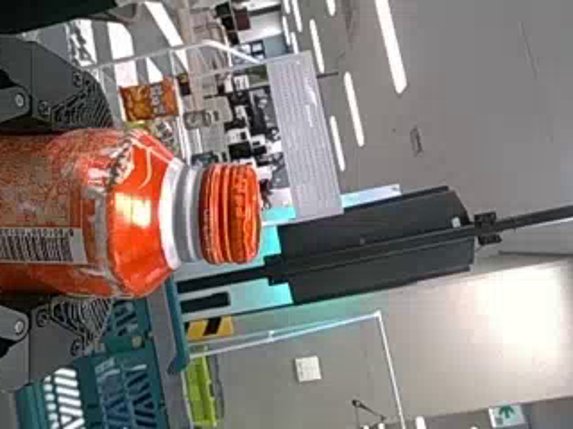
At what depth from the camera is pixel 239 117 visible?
8.742 m

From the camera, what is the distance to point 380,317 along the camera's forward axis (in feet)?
6.612

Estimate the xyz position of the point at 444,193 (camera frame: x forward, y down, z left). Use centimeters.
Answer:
(158.0, -8.1, -61.8)

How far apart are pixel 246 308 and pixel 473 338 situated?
48.80 inches

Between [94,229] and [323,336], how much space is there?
2179 mm

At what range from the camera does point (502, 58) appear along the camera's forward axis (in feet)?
8.759

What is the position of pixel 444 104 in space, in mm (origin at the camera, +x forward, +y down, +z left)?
(3472, -955, -1362)

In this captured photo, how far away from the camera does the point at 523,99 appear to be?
251.9 cm

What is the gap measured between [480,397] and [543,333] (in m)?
0.475

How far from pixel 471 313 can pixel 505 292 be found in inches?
8.43

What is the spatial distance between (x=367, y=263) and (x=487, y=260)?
149.5 cm

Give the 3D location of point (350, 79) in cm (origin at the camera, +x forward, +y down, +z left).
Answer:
(611.1, -210.0, -97.2)

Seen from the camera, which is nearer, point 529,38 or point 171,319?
point 171,319

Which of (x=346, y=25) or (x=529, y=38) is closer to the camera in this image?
(x=529, y=38)

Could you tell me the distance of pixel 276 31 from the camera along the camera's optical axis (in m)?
8.687

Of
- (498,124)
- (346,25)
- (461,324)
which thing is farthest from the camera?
(346,25)

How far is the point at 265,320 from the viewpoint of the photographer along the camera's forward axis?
2.195 metres

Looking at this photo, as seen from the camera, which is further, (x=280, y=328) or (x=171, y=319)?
(x=280, y=328)

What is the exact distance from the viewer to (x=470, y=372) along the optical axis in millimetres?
2155

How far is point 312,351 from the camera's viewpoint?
85.65 inches

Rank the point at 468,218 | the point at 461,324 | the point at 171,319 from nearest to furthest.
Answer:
the point at 171,319 → the point at 468,218 → the point at 461,324

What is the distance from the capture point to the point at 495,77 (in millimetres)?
2758

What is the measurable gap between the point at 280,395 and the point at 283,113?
1533mm
